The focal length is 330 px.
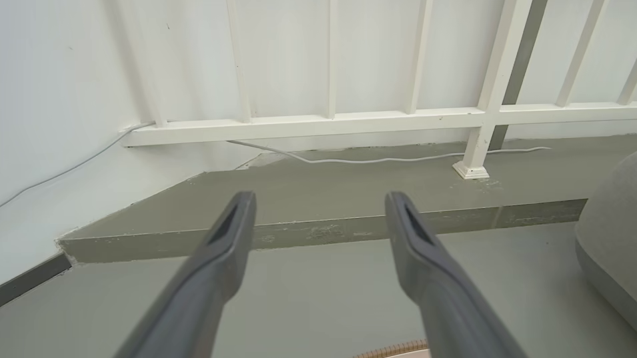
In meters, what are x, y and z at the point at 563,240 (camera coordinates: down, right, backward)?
(0.145, 0.575, -0.765)

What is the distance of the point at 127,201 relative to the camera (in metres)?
0.754

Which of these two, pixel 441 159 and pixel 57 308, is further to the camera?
pixel 441 159

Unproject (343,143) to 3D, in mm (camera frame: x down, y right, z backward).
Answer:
(-111, 76, -1016)

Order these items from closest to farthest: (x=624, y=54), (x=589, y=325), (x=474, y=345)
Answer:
(x=474, y=345) < (x=589, y=325) < (x=624, y=54)

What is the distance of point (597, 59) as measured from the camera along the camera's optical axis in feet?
3.104

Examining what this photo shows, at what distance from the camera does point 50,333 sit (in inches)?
22.07

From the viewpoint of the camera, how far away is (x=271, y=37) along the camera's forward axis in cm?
85.3

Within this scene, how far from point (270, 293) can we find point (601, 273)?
60.9cm

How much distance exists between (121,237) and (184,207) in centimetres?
14.7

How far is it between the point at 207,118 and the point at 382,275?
0.582 metres

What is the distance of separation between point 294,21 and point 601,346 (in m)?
0.939

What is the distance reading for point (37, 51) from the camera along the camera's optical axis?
0.518 metres

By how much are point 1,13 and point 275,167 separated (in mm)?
629

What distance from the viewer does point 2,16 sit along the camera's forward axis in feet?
1.533

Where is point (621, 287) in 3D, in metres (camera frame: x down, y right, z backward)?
(0.180, 0.505, -0.530)

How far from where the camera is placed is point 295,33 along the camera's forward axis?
2.812 feet

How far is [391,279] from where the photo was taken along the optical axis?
669 millimetres

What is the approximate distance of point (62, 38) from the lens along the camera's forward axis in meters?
0.540

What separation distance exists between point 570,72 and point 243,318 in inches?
36.47

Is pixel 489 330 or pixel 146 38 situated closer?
pixel 489 330

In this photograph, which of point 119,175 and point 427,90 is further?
point 427,90

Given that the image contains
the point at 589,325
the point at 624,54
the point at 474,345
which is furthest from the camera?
the point at 624,54
